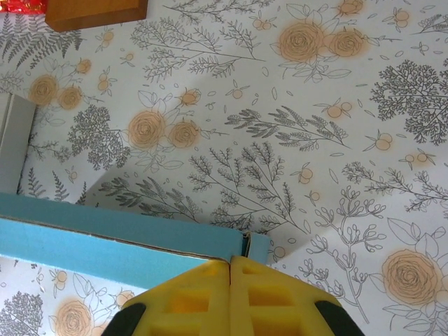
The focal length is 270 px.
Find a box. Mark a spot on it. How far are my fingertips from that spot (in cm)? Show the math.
Where the fingertips would meet: pixel (229, 271), depth ~ 9.3 cm
Box: pixel (142, 251), depth ~ 10.4 cm
Forward = object depth - fingertip depth = 10.4 - 9.3 = 1.1 cm
Right of the fingertips ~ -3.3 cm
Down from the fingertips ~ -0.4 cm
Distance = sqrt(forward**2 + right**2 + down**2) = sqrt(1.1**2 + (-3.3)**2 + (-0.4)**2) = 3.5 cm
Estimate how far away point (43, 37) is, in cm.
33.3
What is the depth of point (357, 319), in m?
0.205
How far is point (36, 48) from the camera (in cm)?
33.2
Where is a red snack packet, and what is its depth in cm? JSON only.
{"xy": [26, 10], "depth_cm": 33.7}
